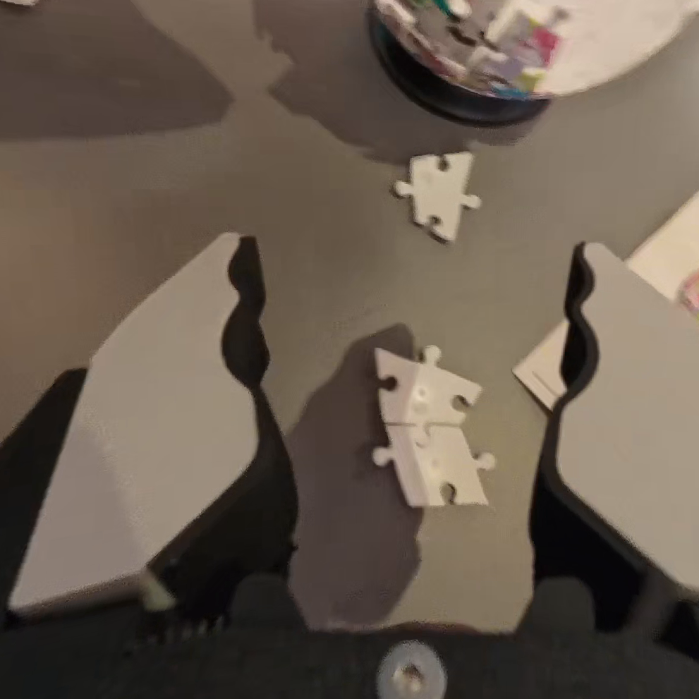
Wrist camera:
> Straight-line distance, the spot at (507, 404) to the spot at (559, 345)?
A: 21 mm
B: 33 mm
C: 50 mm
B
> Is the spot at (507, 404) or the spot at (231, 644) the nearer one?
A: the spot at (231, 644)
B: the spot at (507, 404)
A
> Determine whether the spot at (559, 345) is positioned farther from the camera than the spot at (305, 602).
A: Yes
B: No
A
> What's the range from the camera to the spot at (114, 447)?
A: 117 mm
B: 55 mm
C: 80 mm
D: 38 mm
C
